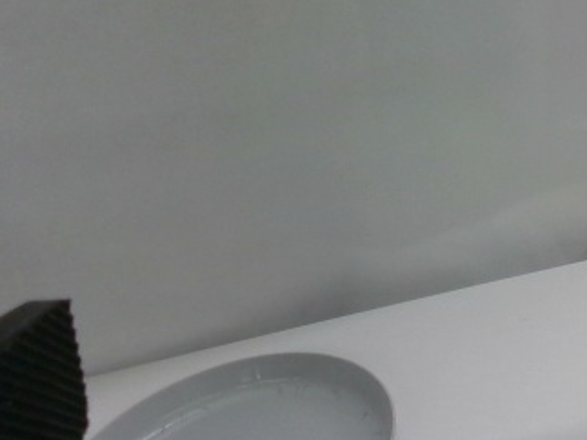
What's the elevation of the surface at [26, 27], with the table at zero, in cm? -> 24.7 cm.
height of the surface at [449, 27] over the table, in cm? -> 19.7 cm.
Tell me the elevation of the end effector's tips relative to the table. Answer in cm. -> 20.1 cm.
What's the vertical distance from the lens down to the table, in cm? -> 25.8 cm.
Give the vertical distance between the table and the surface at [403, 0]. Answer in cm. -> 22.2 cm.
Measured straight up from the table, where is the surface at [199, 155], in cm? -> 14.1 cm.
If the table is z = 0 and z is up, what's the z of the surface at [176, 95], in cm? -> 18.5 cm.
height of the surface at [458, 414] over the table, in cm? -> 0.0 cm.
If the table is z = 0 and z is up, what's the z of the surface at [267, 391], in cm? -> 0.0 cm.
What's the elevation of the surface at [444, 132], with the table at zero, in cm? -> 12.1 cm.
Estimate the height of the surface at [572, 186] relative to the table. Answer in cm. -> 5.5 cm.
